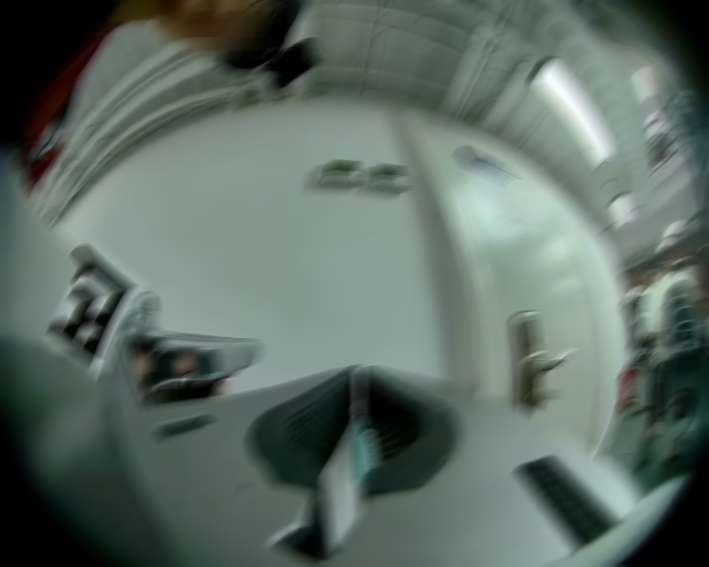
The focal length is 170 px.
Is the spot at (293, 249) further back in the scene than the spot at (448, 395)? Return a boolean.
true
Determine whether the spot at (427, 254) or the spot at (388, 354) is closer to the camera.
spot at (388, 354)
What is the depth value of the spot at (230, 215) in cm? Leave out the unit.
28.9
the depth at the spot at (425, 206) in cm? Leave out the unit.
36.4
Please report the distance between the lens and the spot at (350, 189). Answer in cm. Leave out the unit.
35.0
